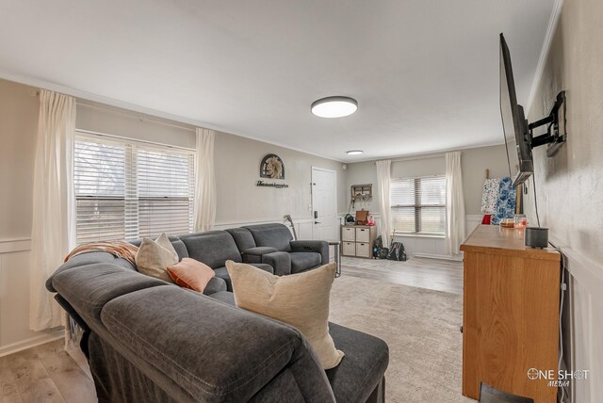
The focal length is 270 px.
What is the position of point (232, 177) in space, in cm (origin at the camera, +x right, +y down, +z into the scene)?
(-106, -37, 407)

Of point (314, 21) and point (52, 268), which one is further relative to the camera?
point (52, 268)

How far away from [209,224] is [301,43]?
8.47 feet

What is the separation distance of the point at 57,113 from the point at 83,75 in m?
0.49

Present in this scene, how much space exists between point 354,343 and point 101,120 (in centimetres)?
321

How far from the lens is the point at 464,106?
307 centimetres

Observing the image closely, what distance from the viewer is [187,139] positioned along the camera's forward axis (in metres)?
3.56

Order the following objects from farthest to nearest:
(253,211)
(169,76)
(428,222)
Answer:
1. (428,222)
2. (253,211)
3. (169,76)

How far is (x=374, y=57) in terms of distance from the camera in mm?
2027

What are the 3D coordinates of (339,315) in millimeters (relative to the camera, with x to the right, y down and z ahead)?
(411, 1232, 2863)

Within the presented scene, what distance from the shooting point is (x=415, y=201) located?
6.07 m

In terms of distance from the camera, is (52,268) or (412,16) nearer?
(412,16)

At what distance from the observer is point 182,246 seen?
9.80 ft

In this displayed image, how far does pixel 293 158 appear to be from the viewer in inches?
207

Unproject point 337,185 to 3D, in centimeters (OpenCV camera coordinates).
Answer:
(91, -39, 668)

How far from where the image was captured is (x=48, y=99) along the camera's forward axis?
2406 millimetres

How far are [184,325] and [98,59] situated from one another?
2.30 metres

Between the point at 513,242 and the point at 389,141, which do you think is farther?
the point at 389,141

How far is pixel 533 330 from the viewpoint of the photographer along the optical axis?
1423 mm

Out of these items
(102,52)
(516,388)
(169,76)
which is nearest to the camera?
(516,388)

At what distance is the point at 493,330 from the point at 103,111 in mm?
3846

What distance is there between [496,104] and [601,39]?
238 centimetres

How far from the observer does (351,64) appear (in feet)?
6.95
